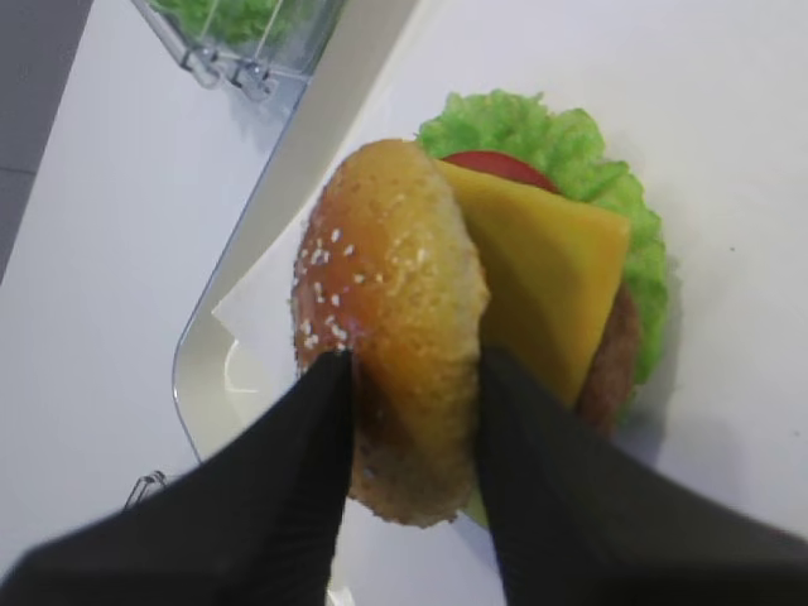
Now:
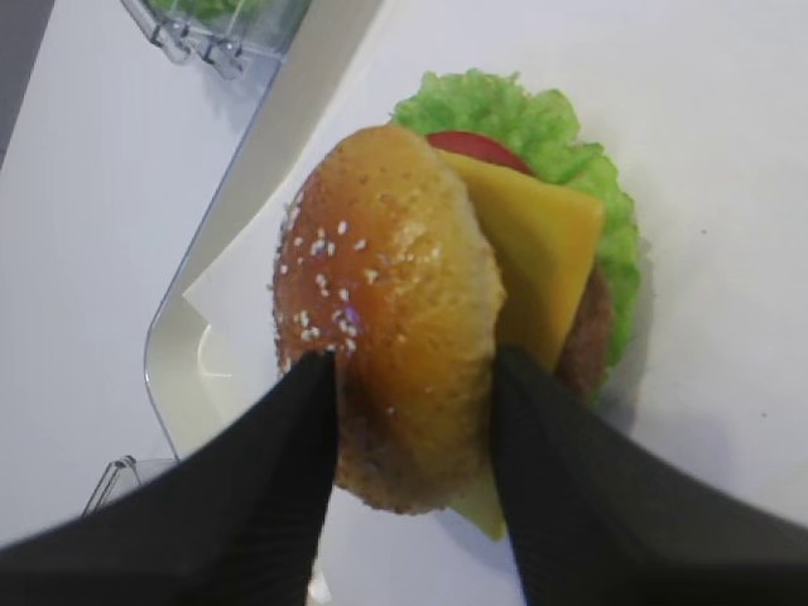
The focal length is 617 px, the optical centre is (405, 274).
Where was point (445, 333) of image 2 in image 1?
moved
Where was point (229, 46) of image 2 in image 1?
[256, 69]
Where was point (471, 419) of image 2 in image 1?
moved
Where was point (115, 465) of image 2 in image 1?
[145, 480]
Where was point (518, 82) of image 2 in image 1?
[542, 102]
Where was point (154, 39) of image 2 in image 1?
[184, 64]
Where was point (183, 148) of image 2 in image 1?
[210, 167]
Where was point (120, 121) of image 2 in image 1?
[149, 142]
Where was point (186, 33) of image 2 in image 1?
[215, 58]
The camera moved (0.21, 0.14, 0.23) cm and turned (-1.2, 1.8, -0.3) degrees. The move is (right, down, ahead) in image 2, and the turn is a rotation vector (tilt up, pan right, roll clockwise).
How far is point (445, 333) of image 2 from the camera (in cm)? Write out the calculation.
Match in image 1: it moved, so can't triangulate
Estimated depth ≈ 10.8 cm
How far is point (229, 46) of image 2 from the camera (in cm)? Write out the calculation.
Match in image 1: (256, 69)
Lens distortion: small
Corrected for the turn = (256, 69) rotated by (1.2, -1.8, 0.3) degrees = (235, 52)
Parallax in x = 235 - 229 = 6 px, too small to triangulate
Estimated depth ≈ 24.9 cm
